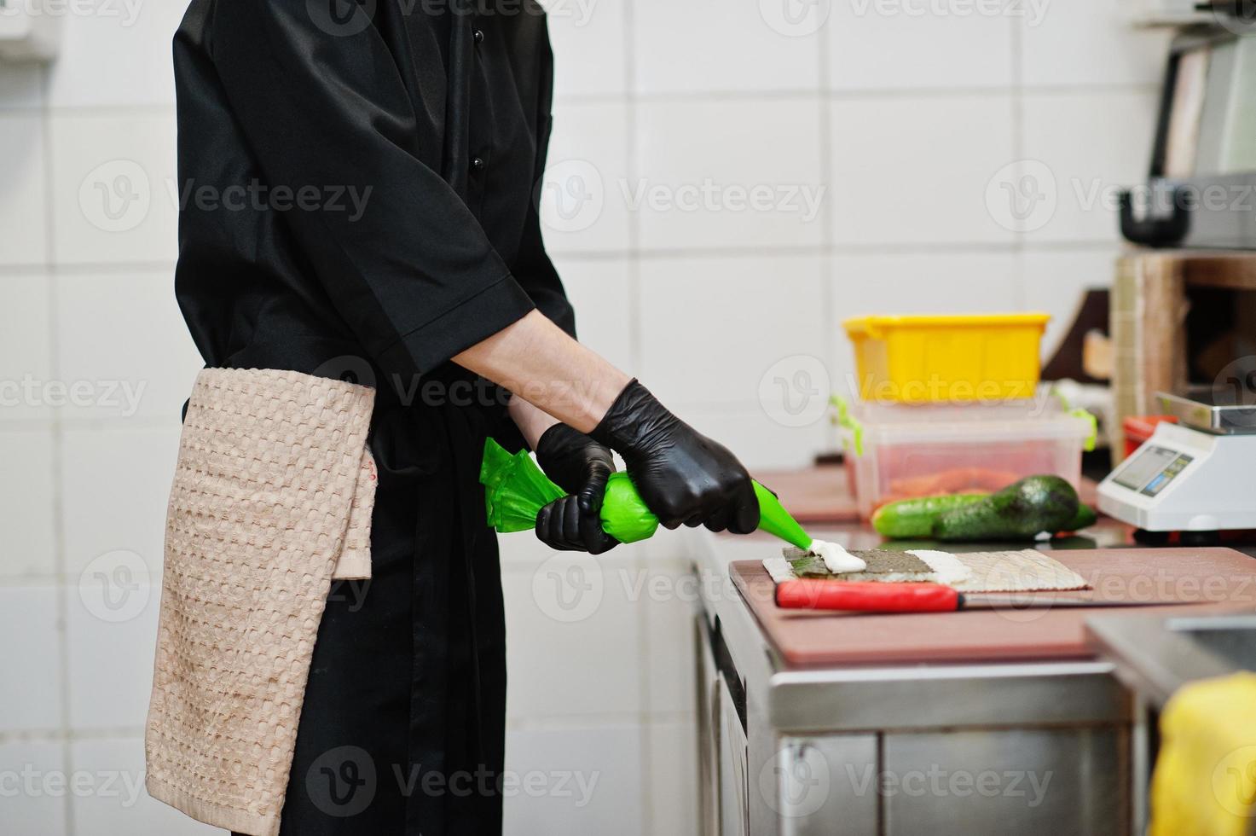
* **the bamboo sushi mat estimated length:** 0.27 metres
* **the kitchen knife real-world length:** 0.31 metres
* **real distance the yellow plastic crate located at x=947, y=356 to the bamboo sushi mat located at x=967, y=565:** 0.36 metres
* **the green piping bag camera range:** 1.54 metres
